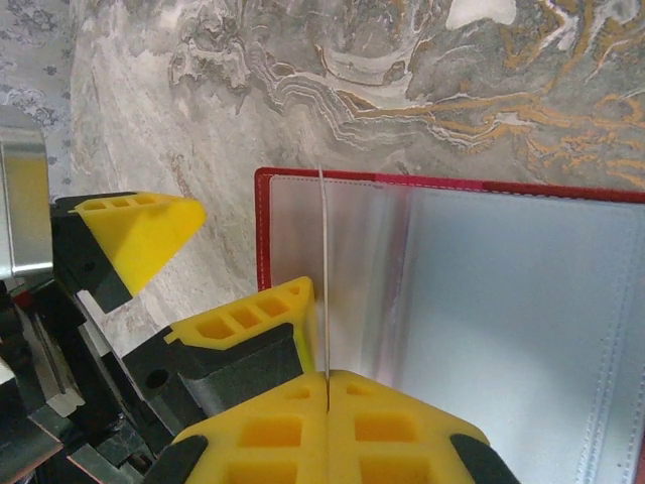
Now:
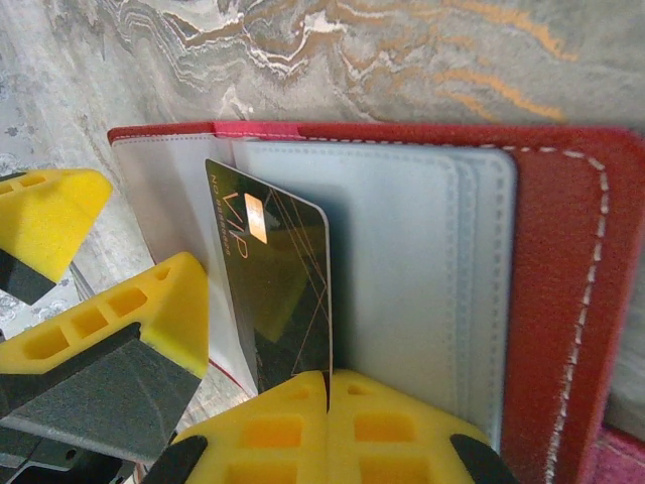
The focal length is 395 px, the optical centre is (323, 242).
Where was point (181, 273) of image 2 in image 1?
[309, 292]
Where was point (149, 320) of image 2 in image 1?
[299, 323]
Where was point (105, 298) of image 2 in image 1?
[251, 302]
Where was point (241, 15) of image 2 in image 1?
[429, 103]
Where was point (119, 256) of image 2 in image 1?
[167, 286]
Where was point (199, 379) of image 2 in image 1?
hidden
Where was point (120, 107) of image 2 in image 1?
[241, 152]
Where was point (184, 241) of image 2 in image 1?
[304, 267]
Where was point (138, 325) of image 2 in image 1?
[291, 325]
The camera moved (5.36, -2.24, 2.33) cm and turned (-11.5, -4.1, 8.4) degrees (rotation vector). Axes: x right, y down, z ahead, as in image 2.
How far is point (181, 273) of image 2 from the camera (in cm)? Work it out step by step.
Match in image 1: (309, 292)
Lens distortion: small
Without the rotation = (309, 292) rotated by (11.5, 4.1, -8.4) degrees = (339, 212)
Disparity in x = 339 - 181 = 158 px
Pixels from centre = 339 - 323 = 16 px
Depth = (focal length * move right - pixels from centre * move ahead) / disparity = (395 * 5.36 - 16 * 2.33) / 158 = (2117.2 - 37.28) / 158 = 2079.92 / 158 = 13.2 cm
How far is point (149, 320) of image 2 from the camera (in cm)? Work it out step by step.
Match in image 1: (299, 323)
Lens distortion: small
Without the rotation = (299, 323) rotated by (11.5, 4.1, -8.4) degrees = (334, 243)
Disparity in x = 334 - 149 = 185 px
Pixels from centre = 334 - 323 = 11 px
Depth = (focal length * move right - pixels from centre * move ahead) / disparity = (395 * 5.36 - 11 * 2.33) / 185 = (2117.2 - 25.63) / 185 = 2091.57 / 185 = 11.3 cm
